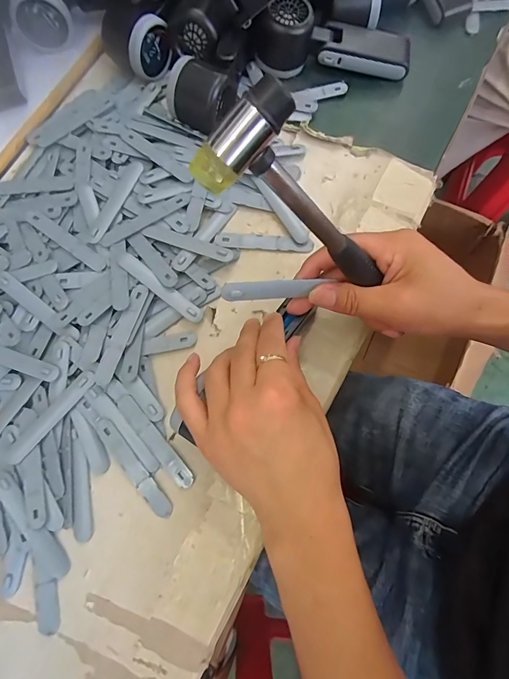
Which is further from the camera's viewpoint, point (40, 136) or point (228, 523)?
point (40, 136)

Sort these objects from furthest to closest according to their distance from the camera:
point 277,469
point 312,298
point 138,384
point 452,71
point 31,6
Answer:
1. point 452,71
2. point 31,6
3. point 138,384
4. point 312,298
5. point 277,469

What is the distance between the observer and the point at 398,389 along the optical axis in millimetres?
505

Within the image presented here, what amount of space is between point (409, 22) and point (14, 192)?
47.7 centimetres

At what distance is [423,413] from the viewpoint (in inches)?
18.89

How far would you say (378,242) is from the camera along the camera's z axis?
10.64 inches

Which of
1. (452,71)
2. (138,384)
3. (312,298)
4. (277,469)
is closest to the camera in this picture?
(277,469)

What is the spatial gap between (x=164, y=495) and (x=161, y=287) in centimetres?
18.1

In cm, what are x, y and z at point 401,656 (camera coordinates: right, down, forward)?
(14.5, 31.3, 36.9)

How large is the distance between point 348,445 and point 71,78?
22.26 inches

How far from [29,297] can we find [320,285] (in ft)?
0.861

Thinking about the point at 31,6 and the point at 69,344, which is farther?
the point at 31,6

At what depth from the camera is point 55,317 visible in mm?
337

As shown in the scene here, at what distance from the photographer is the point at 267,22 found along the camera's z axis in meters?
0.378

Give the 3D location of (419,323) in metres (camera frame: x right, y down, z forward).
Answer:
(0.121, -0.012, 0.274)

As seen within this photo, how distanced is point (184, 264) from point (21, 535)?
26.1 cm

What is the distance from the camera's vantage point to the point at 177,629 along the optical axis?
11.32 inches

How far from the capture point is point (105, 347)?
33.5 centimetres

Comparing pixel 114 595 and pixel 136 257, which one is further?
pixel 136 257

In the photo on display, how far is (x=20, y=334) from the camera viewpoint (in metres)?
0.335

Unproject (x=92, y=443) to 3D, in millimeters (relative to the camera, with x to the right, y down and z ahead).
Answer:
(-139, 89, 321)

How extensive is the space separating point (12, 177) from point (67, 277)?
5.51 inches

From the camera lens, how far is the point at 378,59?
1.299 ft
